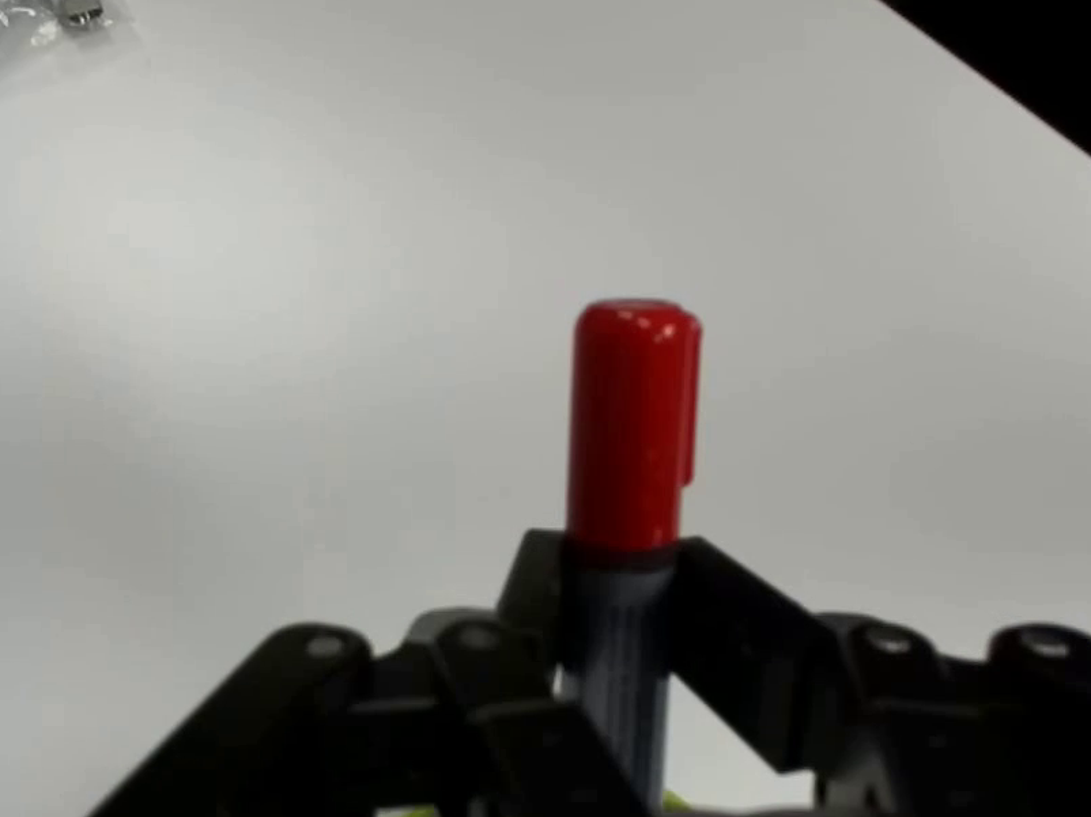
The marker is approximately 1.7 centimetres in width.
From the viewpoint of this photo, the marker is 14.8 centimetres away.
